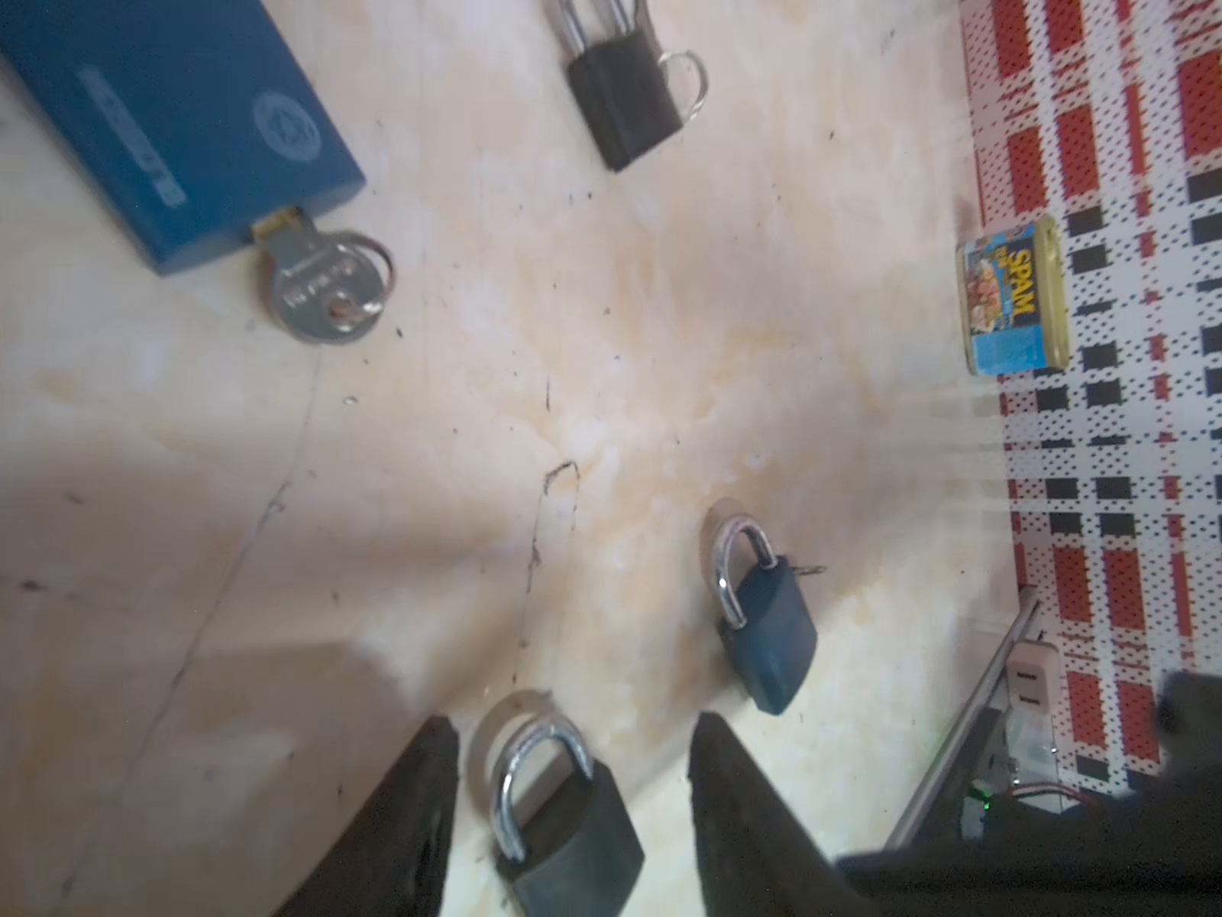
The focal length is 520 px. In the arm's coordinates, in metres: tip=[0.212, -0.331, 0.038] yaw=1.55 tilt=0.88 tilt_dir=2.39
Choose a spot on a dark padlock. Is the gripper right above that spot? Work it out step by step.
Dark padlock: pixel (570, 861)
Spot straight below the gripper: (485, 710)
Offset right in the image ≈ 0.017 m
Offset up in the image ≈ -0.032 m
Image right, in the arm's axes = (cos(yaw), sin(yaw)) = (cos(1.55), sin(1.55)) = (0.021, 1.000)
Image up, in the arm's axes = (-sin(yaw), cos(yaw)) = (-1.000, 0.021)
Move = offset right × image right + offset up × image up = 0.017 × (0.021, 1.000) + (-0.032) × (-1.000, 0.021) = (0.032, 0.016) m
Goal = tip + move = (0.212, -0.331) + (0.032, 0.016) = (0.244, -0.315) m
Length of the move = √(0.032² + 0.016²) = 0.036 m
Lined up (within 0.02 m)? 0.036 ≥ 0.02, so no
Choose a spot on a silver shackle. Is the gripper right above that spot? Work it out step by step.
Silver shackle: pixel (544, 727)
Spot straight below the gripper: (485, 710)
Offset right in the image ≈ 0.014 m
Offset up in the image ≈ -0.006 m
Image right, in the arm's axes = (cos(yaw), sin(yaw)) = (cos(1.55), sin(1.55)) = (0.021, 1.000)
Image up, in the arm's axes = (-sin(yaw), cos(yaw)) = (-1.000, 0.021)
Move = offset right × image right + offset up × image up = 0.014 × (0.021, 1.000) + (-0.006) × (-1.000, 0.021) = (0.006, 0.014) m
Goal = tip + move = (0.212, -0.331) + (0.006, 0.014) = (0.218, -0.317) m
Length of the move = √(0.006² + 0.014²) = 0.015 m
Lined up (within 0.02 m)? 0.015 < 0.02, so yes
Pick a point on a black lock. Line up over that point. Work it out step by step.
Black lock: pixel (615, 71)
Spot straight below the gripper: (485, 710)
Offset right in the image ≈ 0.026 m
Offset up in the image ≈ 0.155 m
Image right, in the arm's axes = (cos(yaw), sin(yaw)) = (cos(1.55), sin(1.55)) = (0.021, 1.000)
Image up, in the arm's axes = (-sin(yaw), cos(yaw)) = (-1.000, 0.021)
Move = offset right × image right + offset up × image up = 0.026 × (0.021, 1.000) + 0.155 × (-1.000, 0.021) = (-0.154, 0.029) m
Goal = tip + move = (0.212, -0.331) + (-0.154, 0.029) = (0.058, -0.302) m
Length of the move = √((-0.154)² + 0.029²) = 0.157 m
Already lined up (within 0.02 m)? 0.157 ≥ 0.02, so no
